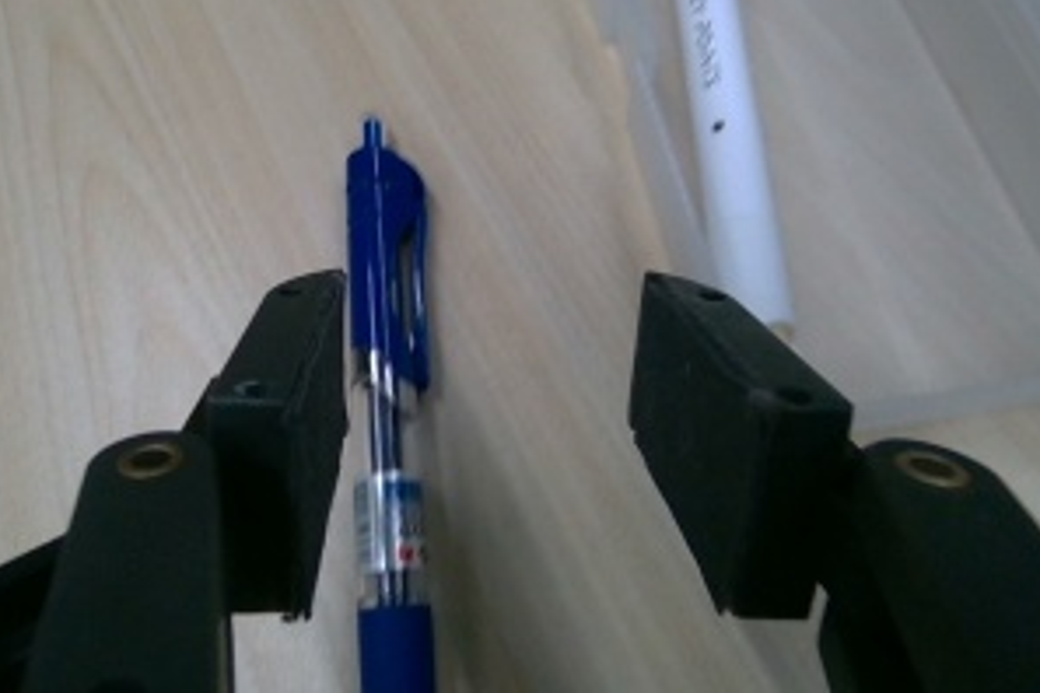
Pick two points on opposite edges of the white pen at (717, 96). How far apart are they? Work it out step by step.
Actual size ≈ 1.1 cm
Opposite edges: (691, 101), (750, 91)
Apparent size = √((750 - 691)² + (101 - 91)²) = 60 px
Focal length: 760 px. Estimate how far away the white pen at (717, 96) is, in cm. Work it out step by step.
Distance = focal length · actual size / apparent size = 760 · 1.1 / 60 = 13.9 cm
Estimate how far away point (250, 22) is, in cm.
18.6
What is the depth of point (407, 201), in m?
0.151
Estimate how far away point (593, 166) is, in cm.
16.0
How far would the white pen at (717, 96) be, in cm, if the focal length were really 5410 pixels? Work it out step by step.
Distance = focal length · actual size / apparent size = 5410 · 1.1 / 60 = 99.2 cm
